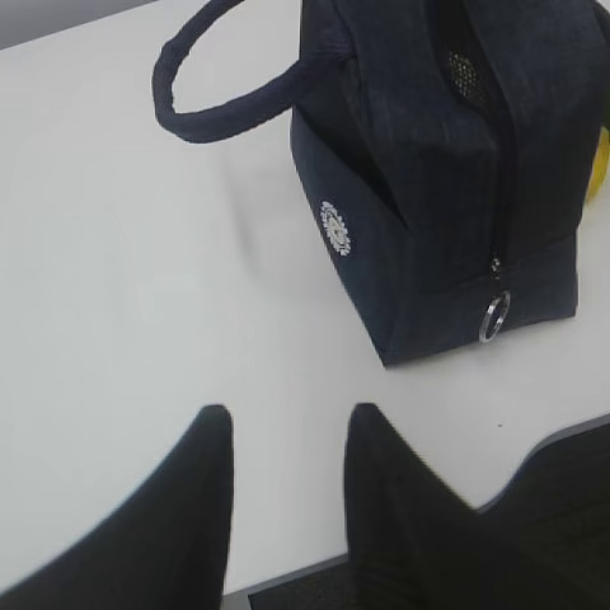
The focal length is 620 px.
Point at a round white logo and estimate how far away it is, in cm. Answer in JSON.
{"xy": [333, 223], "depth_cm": 38.4}
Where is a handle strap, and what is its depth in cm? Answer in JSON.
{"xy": [223, 121], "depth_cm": 30.6}
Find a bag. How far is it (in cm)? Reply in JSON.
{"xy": [446, 130], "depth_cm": 26.6}
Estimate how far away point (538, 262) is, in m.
0.329
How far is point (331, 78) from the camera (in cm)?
29.2
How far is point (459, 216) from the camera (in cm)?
28.8
